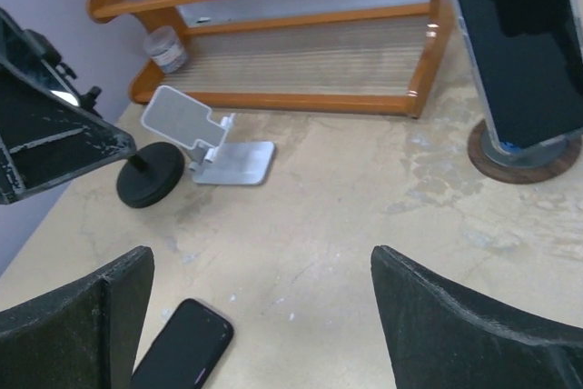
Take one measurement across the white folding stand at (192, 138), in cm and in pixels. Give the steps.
Actual span: about 15.9 cm
Opposite edges: (142, 117), (268, 170)
Span in the image = sqrt((268 - 142)^2 + (170 - 117)^2) = 137 px
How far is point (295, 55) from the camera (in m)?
0.600
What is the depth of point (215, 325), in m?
0.397
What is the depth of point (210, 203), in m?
0.508
